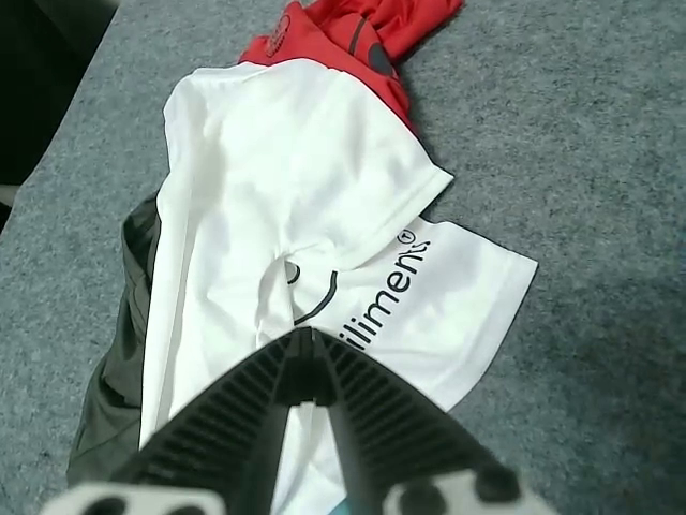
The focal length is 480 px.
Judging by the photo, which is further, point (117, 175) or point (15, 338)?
point (117, 175)

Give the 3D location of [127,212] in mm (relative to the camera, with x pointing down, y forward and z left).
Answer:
(-38, 405, 179)

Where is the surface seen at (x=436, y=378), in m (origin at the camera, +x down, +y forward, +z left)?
(0.067, 0.270, -0.053)

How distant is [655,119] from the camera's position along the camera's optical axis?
29.2 centimetres

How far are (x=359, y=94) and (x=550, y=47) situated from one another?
142mm

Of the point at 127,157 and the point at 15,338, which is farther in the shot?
the point at 127,157

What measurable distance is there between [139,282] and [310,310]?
0.414ft

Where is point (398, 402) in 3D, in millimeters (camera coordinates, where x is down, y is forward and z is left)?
(30, 100, -12)

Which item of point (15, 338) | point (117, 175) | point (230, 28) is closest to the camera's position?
point (15, 338)

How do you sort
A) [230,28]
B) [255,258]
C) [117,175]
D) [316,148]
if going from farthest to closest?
[230,28], [117,175], [316,148], [255,258]

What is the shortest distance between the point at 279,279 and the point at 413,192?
0.101 meters

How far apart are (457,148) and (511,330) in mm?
130

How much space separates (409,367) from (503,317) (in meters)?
0.059

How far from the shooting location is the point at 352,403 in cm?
10.0

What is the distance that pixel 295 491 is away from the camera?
0.834 feet

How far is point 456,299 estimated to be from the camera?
0.276 meters

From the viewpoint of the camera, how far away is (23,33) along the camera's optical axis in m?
0.568

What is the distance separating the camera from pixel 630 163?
0.286 metres

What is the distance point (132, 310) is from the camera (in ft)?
1.033

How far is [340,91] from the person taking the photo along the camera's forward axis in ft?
1.030

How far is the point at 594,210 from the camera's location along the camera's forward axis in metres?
0.281

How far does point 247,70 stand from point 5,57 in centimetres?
39.4

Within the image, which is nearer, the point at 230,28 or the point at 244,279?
the point at 244,279
